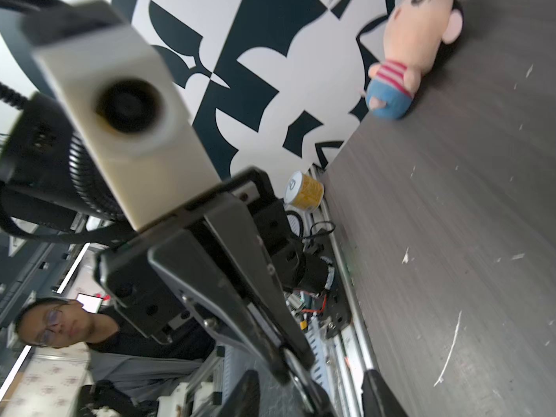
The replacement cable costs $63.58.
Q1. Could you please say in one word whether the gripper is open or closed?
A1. Closed

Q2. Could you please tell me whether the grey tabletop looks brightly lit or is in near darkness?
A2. Fairly well lit

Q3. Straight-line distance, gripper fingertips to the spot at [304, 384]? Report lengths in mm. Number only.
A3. 12

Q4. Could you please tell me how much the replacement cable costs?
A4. $63.58

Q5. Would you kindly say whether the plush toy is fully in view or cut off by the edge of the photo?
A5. Cut off by the edge

